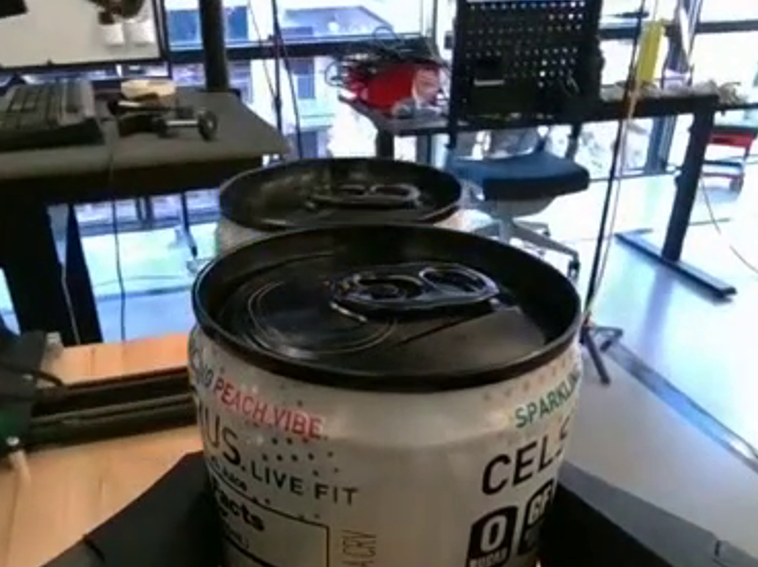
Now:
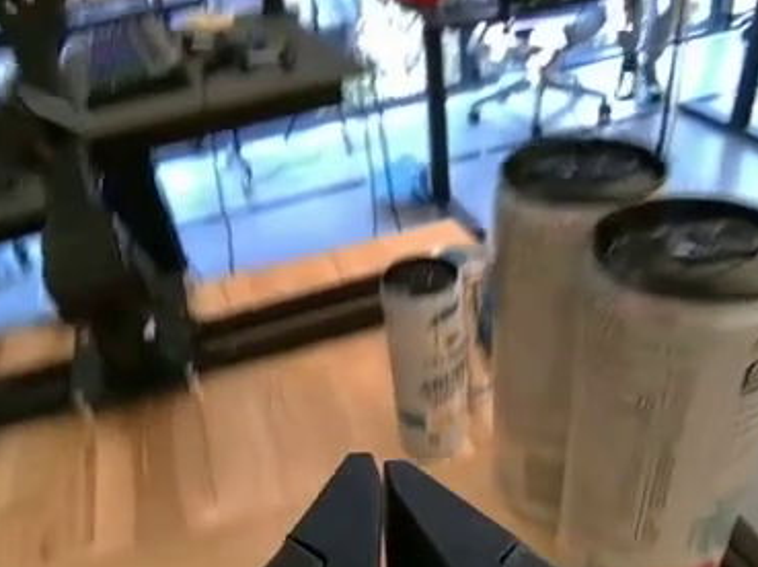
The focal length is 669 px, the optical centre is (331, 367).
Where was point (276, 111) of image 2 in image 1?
[186, 178]
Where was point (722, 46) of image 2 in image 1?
[656, 187]
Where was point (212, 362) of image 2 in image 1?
[46, 438]
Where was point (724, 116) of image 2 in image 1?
[656, 248]
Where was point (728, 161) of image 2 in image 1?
[658, 291]
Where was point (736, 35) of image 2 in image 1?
[669, 179]
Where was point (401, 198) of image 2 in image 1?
hidden
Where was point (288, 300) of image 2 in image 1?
[153, 375]
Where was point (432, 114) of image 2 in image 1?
hidden
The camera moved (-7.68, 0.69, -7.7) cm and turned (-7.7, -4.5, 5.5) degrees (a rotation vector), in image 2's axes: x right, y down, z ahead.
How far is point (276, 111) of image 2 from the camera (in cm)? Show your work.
In image 1: (186, 178)
Lens distortion: small
With the camera's turn undone = (186, 178) rotated by (7.7, 4.5, -5.5) degrees = (212, 93)
Shift in x = 212 - 276 = -64 px
Pixels from centre = 212 - 331 = -119 px
Depth = (focal length × move right - pixels from centre × move ahead) / shift = (669 × (-7.68) - (-119) × (-7.7)) / (-64) = (-5137.92 - 916.3) / (-64) = -6054.22 / (-64) = 94.6 cm
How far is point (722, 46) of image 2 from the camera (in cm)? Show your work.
In image 1: (656, 187)
Lens distortion: small
With the camera's turn undone = (656, 187) rotated by (7.7, 4.5, -5.5) degrees = (717, 39)
Shift in y = 39 - 46 = -7 px, too small to triangulate
Estimated depth ≈ 339.0 cm
